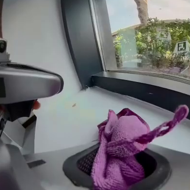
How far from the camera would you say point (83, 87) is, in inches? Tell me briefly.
13.7in or so.
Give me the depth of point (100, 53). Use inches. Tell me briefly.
Somewhere near 12.9in.
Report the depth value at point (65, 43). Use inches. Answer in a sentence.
I'd say 11.4in.
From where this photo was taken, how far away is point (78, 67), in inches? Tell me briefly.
Close to 11.9in.
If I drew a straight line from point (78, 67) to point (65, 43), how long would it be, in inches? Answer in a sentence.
They're about 4.7in apart.
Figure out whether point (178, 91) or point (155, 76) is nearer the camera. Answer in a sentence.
The nearer one is point (178, 91).
